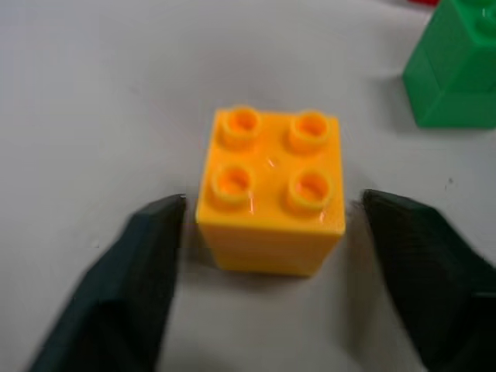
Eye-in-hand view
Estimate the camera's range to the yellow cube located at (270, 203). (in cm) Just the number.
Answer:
7
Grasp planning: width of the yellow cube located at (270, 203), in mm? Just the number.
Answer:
34
